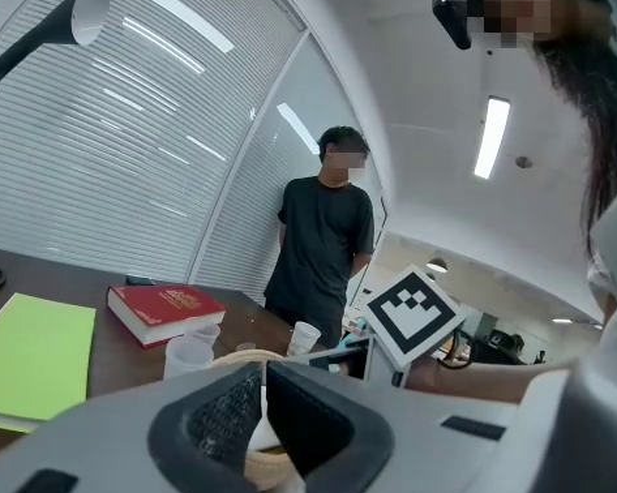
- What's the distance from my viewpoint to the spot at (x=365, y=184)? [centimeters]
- It's roughly 228.1 cm from the lens.
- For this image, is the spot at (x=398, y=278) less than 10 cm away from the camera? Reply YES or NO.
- NO.
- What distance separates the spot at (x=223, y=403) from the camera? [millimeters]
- Depth: 58 mm.
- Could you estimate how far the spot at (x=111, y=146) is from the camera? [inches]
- Approximately 16.0 in.
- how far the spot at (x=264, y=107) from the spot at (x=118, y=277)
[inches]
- It comes to 38.1 in.
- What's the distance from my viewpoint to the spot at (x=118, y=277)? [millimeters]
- 423 mm or so.
